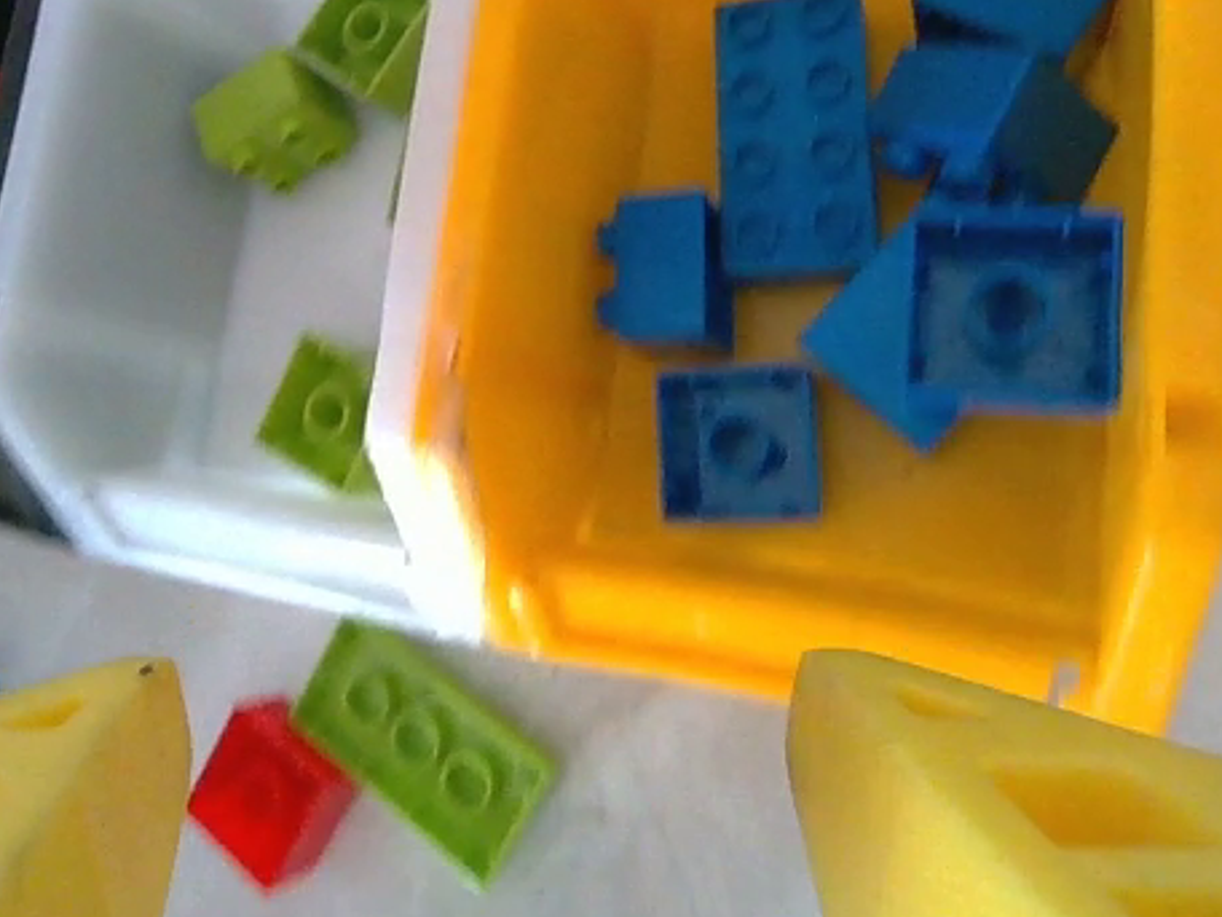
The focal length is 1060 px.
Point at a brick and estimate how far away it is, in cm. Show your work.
Position in the image: (794, 162)
Opposite edges: (716, 137), (868, 129)
Span in pixels = √((868 - 716)² + (137 - 129)²) = 152 px
Actual span ≈ 3.2 cm
Distance from the camera = focal length × actual span / span in pixels = 1060 × 3.2 / 152 = 22.3 cm
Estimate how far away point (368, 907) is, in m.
0.26
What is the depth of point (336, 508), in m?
0.25
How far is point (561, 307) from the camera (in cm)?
21.9
